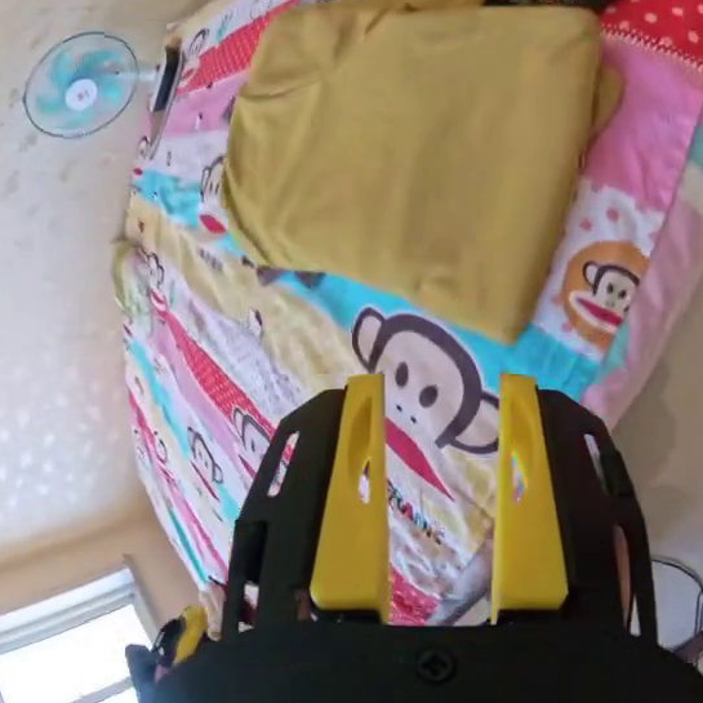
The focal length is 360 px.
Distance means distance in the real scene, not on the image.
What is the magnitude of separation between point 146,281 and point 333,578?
1397 mm

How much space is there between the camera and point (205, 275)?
767 millimetres

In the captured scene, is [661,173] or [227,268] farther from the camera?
[227,268]

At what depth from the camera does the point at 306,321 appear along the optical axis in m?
0.519

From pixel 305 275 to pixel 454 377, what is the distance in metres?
0.273

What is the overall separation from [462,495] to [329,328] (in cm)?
27.1

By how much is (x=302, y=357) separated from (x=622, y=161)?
0.462 meters

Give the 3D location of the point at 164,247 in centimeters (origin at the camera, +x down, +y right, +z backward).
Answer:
(-31.3, -57.0, -101.3)

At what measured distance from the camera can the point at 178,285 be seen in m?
0.919

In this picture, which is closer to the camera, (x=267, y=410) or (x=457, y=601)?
(x=457, y=601)

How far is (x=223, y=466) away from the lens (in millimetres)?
870

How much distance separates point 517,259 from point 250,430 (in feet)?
1.976

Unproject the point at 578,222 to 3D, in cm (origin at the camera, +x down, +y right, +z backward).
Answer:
(-10.6, 17.0, -23.3)

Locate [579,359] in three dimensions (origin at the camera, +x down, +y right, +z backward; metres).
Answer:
(0.003, 0.176, -0.240)

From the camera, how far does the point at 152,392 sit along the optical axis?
1.378 m

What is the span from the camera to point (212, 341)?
0.777 metres

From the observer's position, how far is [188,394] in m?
1.000

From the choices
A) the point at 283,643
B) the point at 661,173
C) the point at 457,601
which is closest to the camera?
the point at 283,643

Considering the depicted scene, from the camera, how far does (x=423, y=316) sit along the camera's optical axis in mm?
362

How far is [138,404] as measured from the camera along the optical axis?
1641mm

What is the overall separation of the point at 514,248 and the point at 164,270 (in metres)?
1.038

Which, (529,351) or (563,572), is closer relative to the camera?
(563,572)

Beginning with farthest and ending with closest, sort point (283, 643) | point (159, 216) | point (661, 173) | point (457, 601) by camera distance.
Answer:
point (159, 216) > point (457, 601) > point (661, 173) > point (283, 643)
